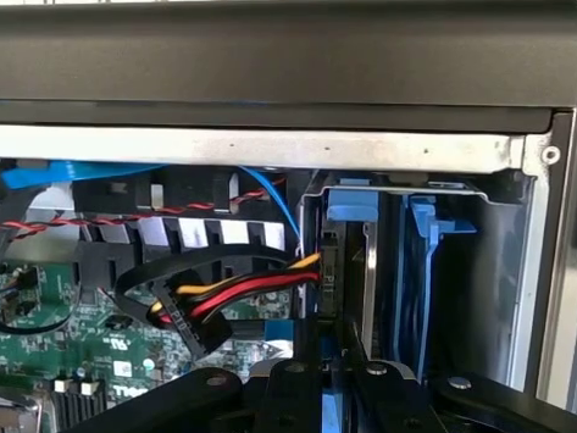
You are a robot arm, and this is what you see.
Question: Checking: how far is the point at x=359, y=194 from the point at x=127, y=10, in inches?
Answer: 3.6

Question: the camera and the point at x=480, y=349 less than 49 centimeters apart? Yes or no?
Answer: yes

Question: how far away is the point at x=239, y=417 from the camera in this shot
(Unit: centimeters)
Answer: 9.5

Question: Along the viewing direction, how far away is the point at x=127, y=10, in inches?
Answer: 5.7

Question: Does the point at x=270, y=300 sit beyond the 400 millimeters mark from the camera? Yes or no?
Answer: no

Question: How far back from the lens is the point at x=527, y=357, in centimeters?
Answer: 14.8

